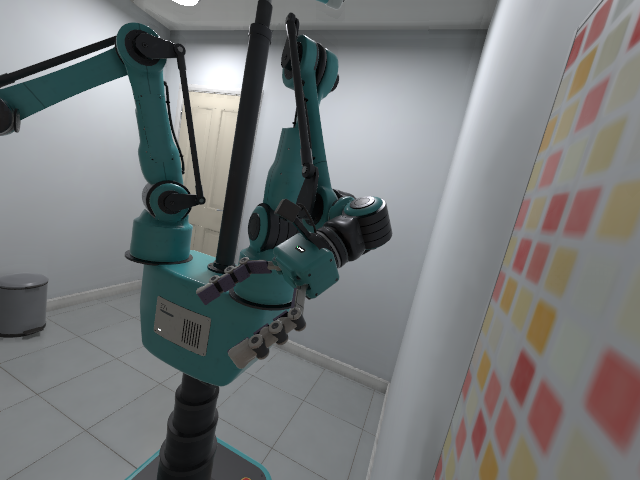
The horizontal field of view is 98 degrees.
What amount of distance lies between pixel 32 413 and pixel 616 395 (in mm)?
2130

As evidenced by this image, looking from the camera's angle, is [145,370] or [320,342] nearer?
[145,370]

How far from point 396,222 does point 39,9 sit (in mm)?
2670

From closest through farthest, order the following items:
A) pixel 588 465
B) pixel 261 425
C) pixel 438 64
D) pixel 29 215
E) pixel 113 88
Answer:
pixel 588 465 → pixel 261 425 → pixel 438 64 → pixel 29 215 → pixel 113 88

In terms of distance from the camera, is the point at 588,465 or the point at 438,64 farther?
the point at 438,64

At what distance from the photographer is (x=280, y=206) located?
13.39 inches

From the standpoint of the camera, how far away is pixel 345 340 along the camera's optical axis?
7.044ft

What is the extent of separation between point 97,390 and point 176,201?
1.543 meters

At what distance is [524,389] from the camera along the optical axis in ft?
0.387

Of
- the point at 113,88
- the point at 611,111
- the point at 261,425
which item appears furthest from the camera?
the point at 113,88

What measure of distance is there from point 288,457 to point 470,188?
156.7 cm

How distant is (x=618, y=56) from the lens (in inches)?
4.52

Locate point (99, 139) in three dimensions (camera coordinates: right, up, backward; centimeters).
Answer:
(-177.2, 80.7, -222.6)

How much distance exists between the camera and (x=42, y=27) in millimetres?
1779

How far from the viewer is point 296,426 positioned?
5.278 ft

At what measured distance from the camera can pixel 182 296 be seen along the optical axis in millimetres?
682

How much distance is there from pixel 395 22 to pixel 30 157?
8.504 ft

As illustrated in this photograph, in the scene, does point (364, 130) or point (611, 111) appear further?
point (364, 130)

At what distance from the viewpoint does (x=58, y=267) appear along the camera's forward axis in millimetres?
2186

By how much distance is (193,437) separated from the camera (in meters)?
0.783

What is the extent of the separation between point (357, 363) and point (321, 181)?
197.1cm

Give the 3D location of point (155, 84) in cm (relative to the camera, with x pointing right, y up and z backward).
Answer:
(-39.9, 37.7, -67.2)

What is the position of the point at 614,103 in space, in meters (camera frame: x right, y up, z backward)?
(0.115, 0.053, -0.109)
